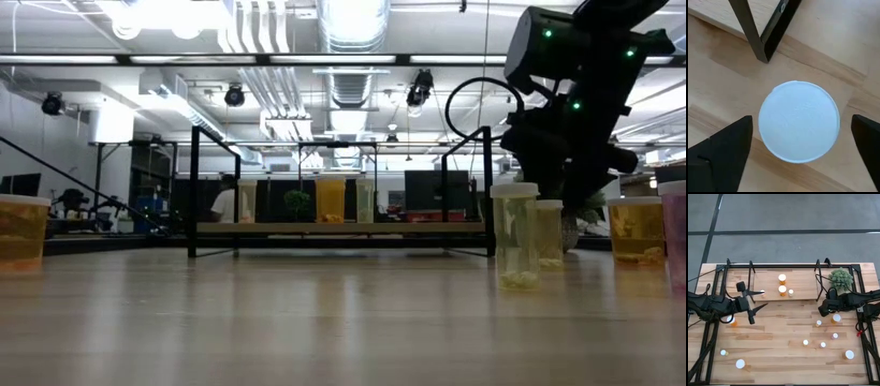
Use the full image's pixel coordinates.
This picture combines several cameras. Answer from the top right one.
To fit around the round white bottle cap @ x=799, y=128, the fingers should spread 1.8 inches.
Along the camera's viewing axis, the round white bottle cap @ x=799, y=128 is 3.8 inches out.
